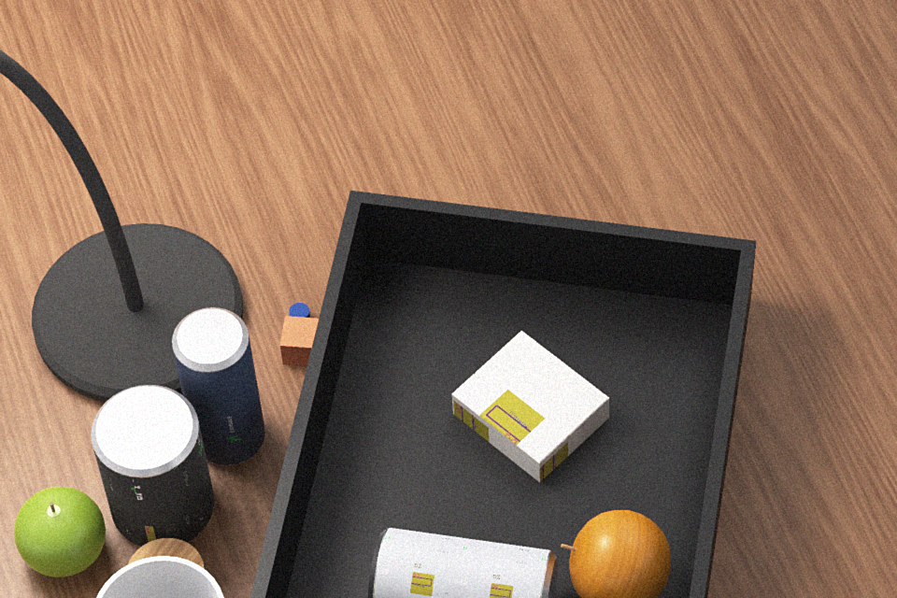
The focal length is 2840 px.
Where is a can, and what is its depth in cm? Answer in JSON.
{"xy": [153, 464], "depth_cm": 192.3}
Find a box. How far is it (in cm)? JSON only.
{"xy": [531, 405], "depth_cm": 203.1}
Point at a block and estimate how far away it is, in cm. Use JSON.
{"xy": [297, 340], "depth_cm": 207.6}
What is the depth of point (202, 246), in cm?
213.6
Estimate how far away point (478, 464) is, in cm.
203.8
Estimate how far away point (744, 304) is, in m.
2.021
